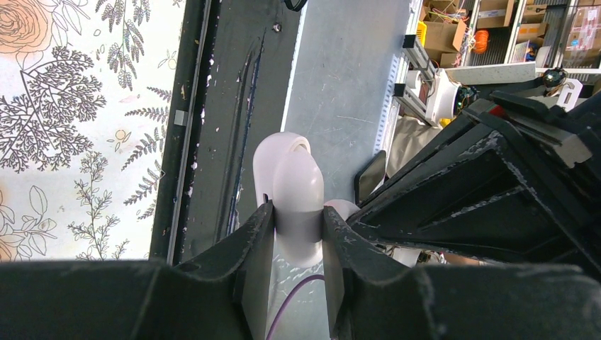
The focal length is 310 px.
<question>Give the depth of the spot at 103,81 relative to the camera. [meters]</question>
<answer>I'd say 0.216 m.</answer>
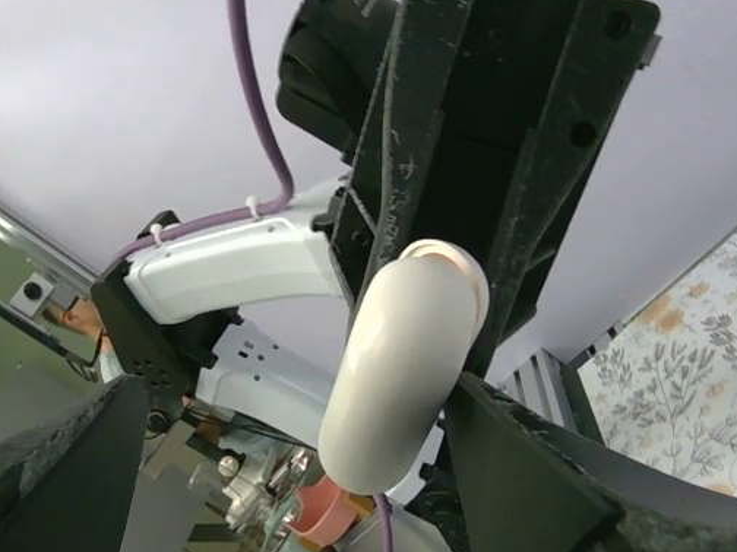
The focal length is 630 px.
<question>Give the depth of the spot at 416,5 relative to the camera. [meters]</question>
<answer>I'd say 0.191 m.</answer>
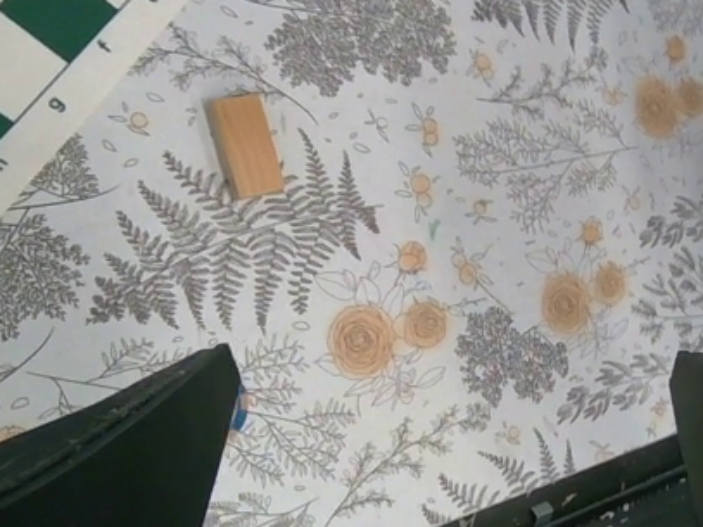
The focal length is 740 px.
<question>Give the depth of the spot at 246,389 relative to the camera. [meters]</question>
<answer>I'd say 0.386 m.</answer>
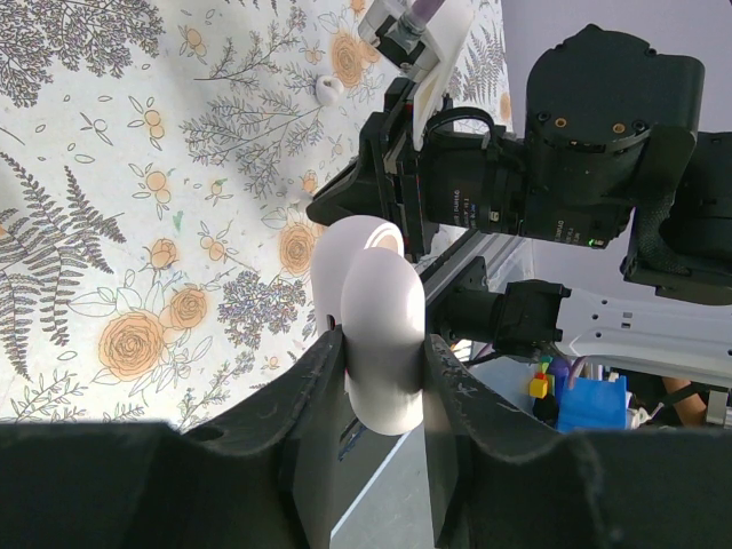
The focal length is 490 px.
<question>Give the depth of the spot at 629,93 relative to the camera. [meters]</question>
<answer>I'd say 0.190 m.</answer>
